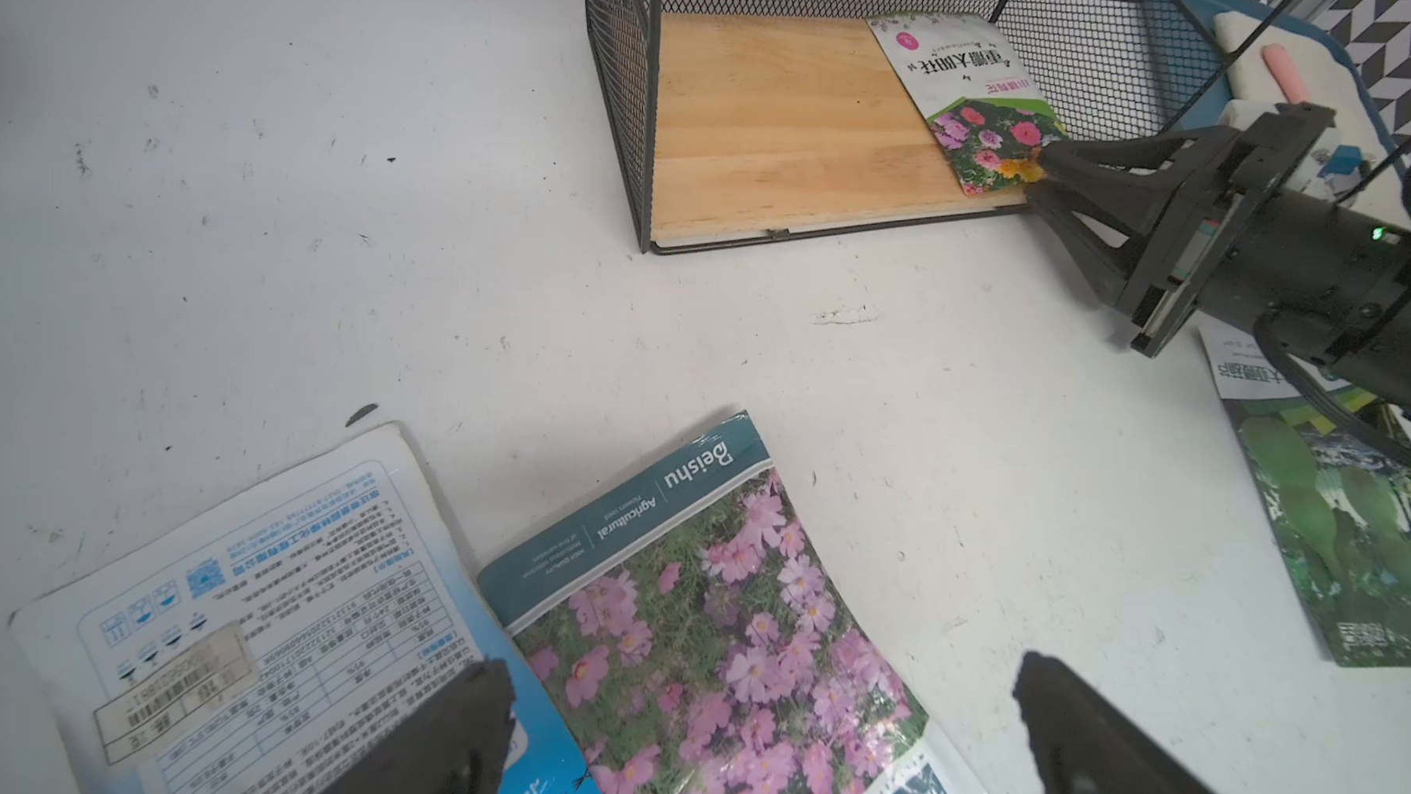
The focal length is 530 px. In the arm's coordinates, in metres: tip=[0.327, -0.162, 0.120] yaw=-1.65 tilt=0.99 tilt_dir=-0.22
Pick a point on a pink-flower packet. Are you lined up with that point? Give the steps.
Pink-flower packet: pixel (718, 626)
Where the gripper would land if lowered vertically: (673, 672)
Offset right in the picture ≈ 0.015 m
Offset up in the picture ≈ 0.013 m
Picture right, in the arm's axes = (cos(yaw), sin(yaw)) = (cos(-1.65), sin(-1.65)) = (-0.079, -0.997)
Picture up, in the arm's axes = (-sin(yaw), cos(yaw)) = (0.997, -0.079)
Move = offset right × picture right + offset up × picture up = 0.015 × (-0.079, -0.997) + 0.013 × (0.997, -0.079) = (0.012, -0.016) m
Target = tip + move = (0.327, -0.162) + (0.012, -0.016) = (0.339, -0.178) m
Length of the move = √(0.012² + (-0.016)²) = 0.02000 m
Lined up (within 0.02 m)? 0.02000 ≥ 0.02, so no
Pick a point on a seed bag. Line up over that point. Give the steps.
Seed bag: pixel (961, 95)
Where the gripper would land if lowered vertically: (673, 672)
Offset right in the picture ≈ 0.175 m
Offset up in the picture ≈ 0.315 m
Picture right, in the arm's axes = (cos(yaw), sin(yaw)) = (cos(-1.65), sin(-1.65)) = (-0.079, -0.997)
Picture up, in the arm's axes = (-sin(yaw), cos(yaw)) = (0.997, -0.079)
Move = offset right × picture right + offset up × picture up = 0.175 × (-0.079, -0.997) + 0.315 × (0.997, -0.079) = (0.300, -0.199) m
Target = tip + move = (0.327, -0.162) + (0.300, -0.199) = (0.627, -0.361) m
Length of the move = √(0.300² + (-0.199)²) = 0.360 m
Lined up to begin with (within 0.02 m)? 0.360 ≥ 0.02, so no
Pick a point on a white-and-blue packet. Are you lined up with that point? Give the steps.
White-and-blue packet: pixel (268, 618)
Where the gripper would land if lowered vertically: (673, 672)
Offset right in the picture ≈ -0.127 m
Offset up in the picture ≈ 0.014 m
Picture right, in the arm's axes = (cos(yaw), sin(yaw)) = (cos(-1.65), sin(-1.65)) = (-0.079, -0.997)
Picture up, in the arm's axes = (-sin(yaw), cos(yaw)) = (0.997, -0.079)
Move = offset right × picture right + offset up × picture up = -0.127 × (-0.079, -0.997) + 0.014 × (0.997, -0.079) = (0.024, 0.126) m
Target = tip + move = (0.327, -0.162) + (0.024, 0.126) = (0.351, -0.036) m
Length of the move = √(0.024² + 0.126²) = 0.128 m
Lined up (within 0.02 m)? 0.128 ≥ 0.02, so no
